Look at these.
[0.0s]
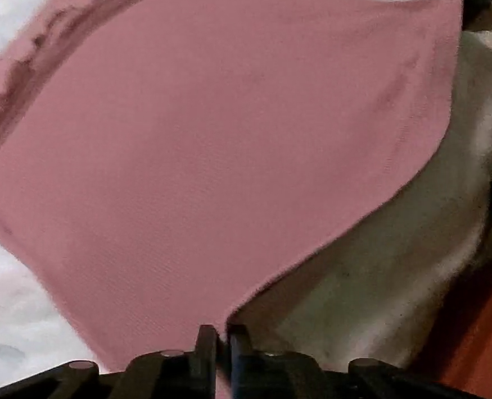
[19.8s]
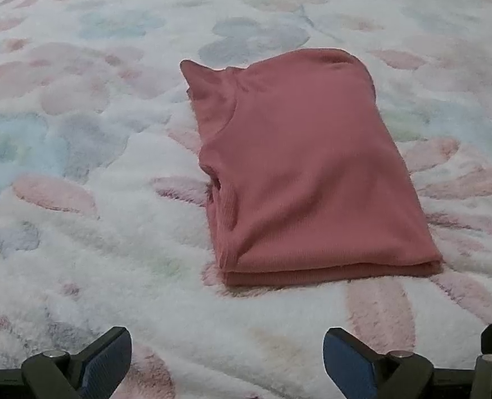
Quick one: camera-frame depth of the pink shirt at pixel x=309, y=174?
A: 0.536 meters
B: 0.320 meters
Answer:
B: 0.320 meters
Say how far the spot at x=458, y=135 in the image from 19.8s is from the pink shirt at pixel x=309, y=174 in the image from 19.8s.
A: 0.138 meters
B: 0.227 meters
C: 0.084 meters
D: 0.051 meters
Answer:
B: 0.227 meters
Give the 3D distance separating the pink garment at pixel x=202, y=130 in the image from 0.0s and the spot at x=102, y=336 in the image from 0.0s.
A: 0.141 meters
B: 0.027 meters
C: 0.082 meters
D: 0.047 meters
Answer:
A: 0.141 meters
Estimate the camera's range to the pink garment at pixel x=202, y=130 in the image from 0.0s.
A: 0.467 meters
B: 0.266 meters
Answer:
B: 0.266 meters
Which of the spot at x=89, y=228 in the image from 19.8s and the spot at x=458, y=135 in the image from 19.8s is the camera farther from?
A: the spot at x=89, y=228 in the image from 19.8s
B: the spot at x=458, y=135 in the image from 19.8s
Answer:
B: the spot at x=458, y=135 in the image from 19.8s
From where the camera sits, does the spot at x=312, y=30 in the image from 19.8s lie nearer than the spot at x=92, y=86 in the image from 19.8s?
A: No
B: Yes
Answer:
A: No
